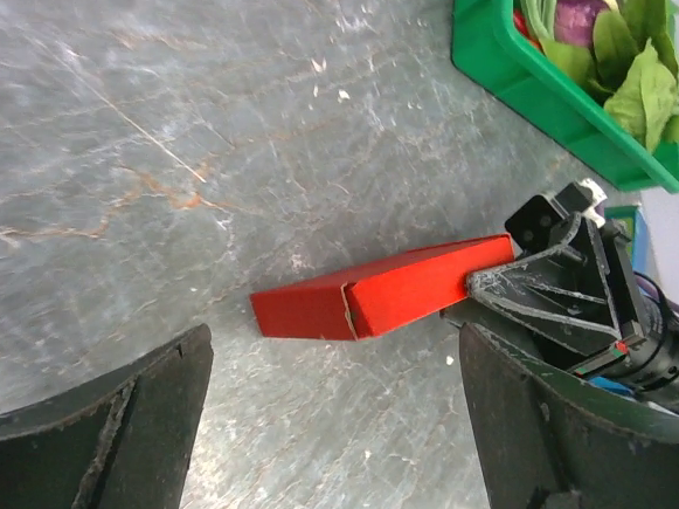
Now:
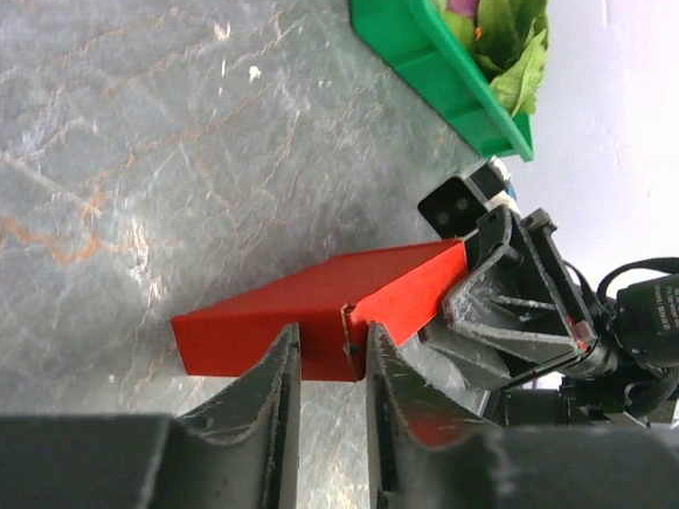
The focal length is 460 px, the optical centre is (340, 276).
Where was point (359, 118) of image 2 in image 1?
[450, 138]
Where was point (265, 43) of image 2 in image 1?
[357, 74]
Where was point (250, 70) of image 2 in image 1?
[339, 94]
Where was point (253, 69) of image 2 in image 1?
[342, 93]
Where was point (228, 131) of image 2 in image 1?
[313, 137]
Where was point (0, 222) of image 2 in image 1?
[142, 176]
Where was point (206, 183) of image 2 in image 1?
[287, 171]
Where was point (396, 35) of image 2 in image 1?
[492, 65]
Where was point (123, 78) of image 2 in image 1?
[235, 97]
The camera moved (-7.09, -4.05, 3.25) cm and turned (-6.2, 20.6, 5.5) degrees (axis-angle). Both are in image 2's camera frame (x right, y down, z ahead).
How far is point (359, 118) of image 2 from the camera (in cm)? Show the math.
Same point in image 1: (450, 138)
Lens distortion: small
Without the rotation = (450, 138) rotated by (6.2, -20.6, -5.5) degrees = (267, 82)
Shift in x = 267 - 359 = -92 px
Pixels from centre = 267 - 340 = -73 px
Depth = (focal length · move right - pixels from centre · move ahead) / shift = (460 · (-7.09) - (-73) · 3.25) / (-92) = (-3261.4 - (-237.25)) / (-92) = -3024.15 / (-92) = 32.9 cm
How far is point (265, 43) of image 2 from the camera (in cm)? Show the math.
Same point in image 1: (357, 74)
Lens distortion: small
Without the rotation = (357, 74) rotated by (6.2, -20.6, -5.5) degrees = (157, 3)
Shift in x = 157 - 265 = -108 px
Pixels from centre = 157 - 340 = -183 px
Depth = (focal length · move right - pixels from centre · move ahead) / shift = (460 · (-7.09) - (-183) · 3.25) / (-108) = (-3261.4 - (-594.75)) / (-108) = -2666.65 / (-108) = 24.7 cm
